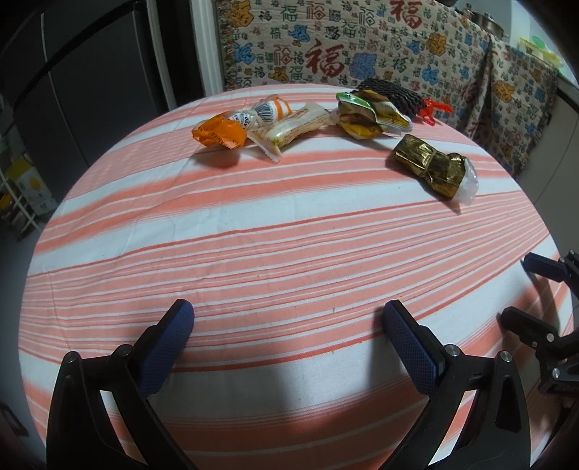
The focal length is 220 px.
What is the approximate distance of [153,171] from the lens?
0.190m

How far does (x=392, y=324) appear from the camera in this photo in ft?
0.314

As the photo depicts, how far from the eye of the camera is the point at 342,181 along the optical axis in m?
0.173

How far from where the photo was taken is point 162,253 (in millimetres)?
134

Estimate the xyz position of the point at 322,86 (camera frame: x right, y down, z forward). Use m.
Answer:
(0.063, -0.281, 0.339)

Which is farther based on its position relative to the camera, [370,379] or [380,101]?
[380,101]

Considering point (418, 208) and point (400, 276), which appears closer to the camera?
point (400, 276)

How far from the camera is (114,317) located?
0.108 meters

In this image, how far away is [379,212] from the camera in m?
0.154

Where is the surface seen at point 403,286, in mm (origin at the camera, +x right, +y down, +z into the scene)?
(70, 28, 120)

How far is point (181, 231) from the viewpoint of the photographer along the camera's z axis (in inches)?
5.70

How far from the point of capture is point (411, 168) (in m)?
0.177

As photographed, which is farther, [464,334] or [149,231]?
[149,231]

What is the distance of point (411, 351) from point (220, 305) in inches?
3.87

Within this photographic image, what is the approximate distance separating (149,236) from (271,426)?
0.476 feet

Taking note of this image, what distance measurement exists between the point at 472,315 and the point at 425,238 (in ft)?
0.220

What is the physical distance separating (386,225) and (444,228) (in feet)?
0.181

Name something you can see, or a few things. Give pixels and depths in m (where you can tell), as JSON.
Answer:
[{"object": "long translucent cream packet", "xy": [293, 126], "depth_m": 0.188}, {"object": "fringed tapestry", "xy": [362, 47]}, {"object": "barcode", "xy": [266, 110], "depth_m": 0.189}, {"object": "scrunched green-and-yellow foil wrapper", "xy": [370, 115], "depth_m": 0.187}, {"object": "crinkled gold foil wrapper", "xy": [430, 166], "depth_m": 0.163}]
